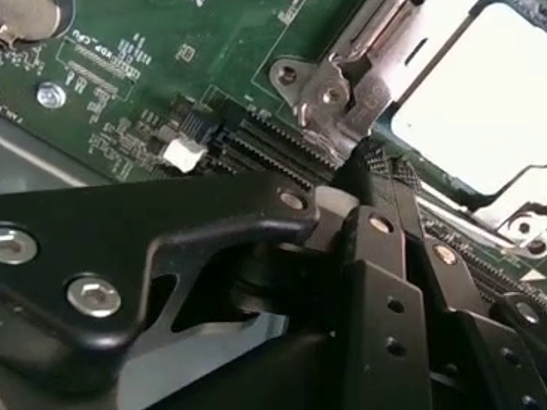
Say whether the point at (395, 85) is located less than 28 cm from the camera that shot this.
yep
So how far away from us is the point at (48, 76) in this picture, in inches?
6.9 in
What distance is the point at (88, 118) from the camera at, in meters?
0.181 m
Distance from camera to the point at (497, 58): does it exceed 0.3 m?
nope
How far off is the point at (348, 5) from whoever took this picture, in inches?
5.9 in
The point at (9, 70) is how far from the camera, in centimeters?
17.6 cm
